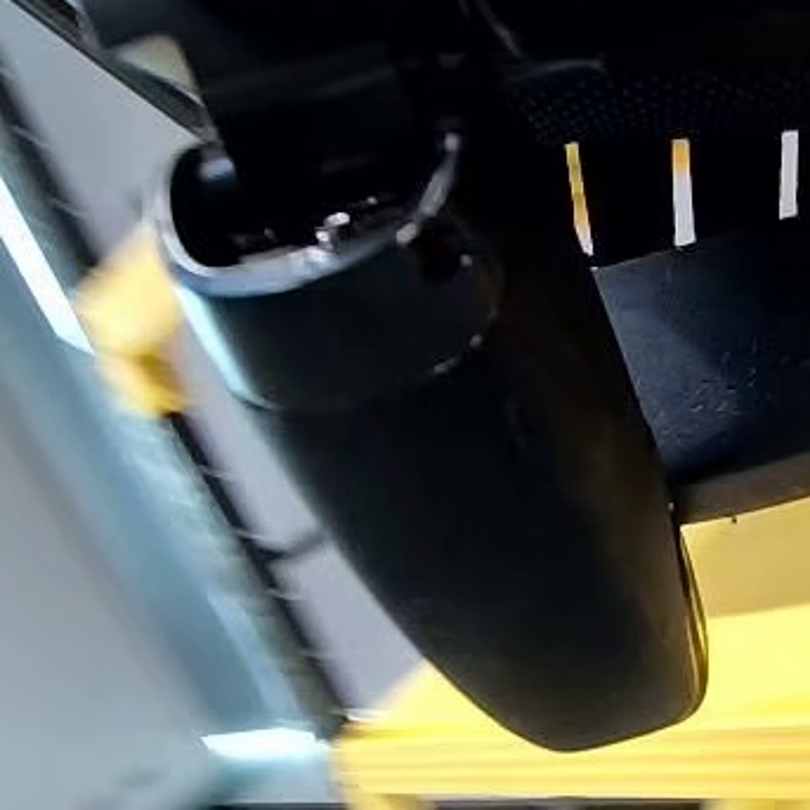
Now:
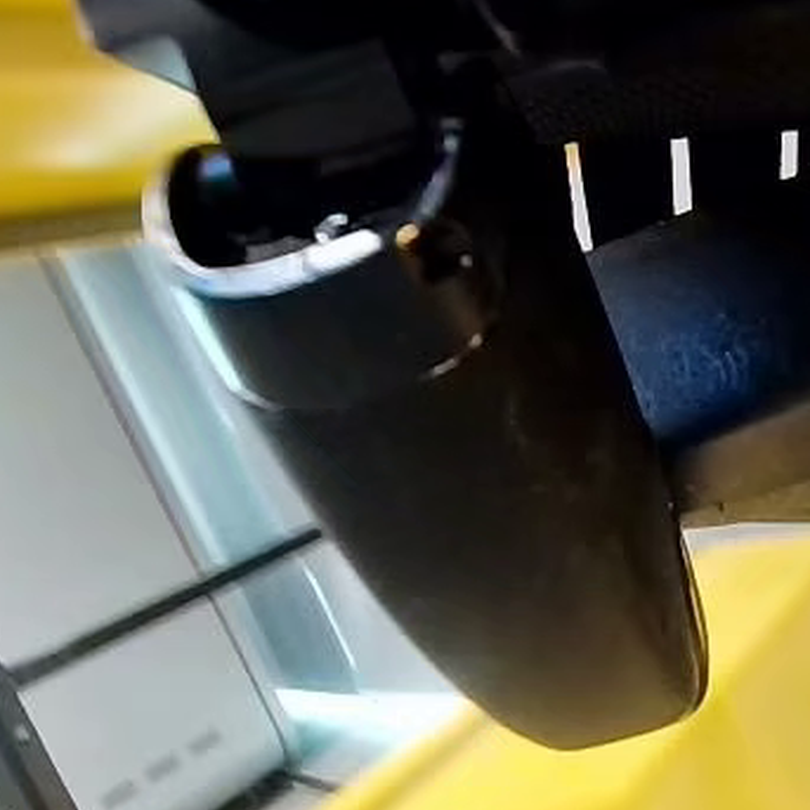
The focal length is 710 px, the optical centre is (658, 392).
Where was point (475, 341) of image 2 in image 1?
on the gripper
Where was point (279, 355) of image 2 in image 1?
on the gripper
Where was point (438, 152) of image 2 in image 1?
on the gripper
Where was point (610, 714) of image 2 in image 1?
on the gripper
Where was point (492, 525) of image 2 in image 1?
on the gripper
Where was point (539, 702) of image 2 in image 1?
on the gripper
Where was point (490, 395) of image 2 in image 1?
on the gripper
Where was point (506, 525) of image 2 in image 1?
on the gripper
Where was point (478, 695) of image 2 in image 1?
on the gripper
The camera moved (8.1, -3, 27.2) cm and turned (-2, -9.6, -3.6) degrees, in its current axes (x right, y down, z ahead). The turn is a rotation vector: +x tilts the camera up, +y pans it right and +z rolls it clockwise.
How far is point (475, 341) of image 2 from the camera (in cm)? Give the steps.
In image 1: it moves with the camera, so can't triangulate
Depth by eye: about 5.3 cm
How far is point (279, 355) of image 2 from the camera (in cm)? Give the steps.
In image 1: it moves with the camera, so can't triangulate
Depth by eye: about 5.2 cm
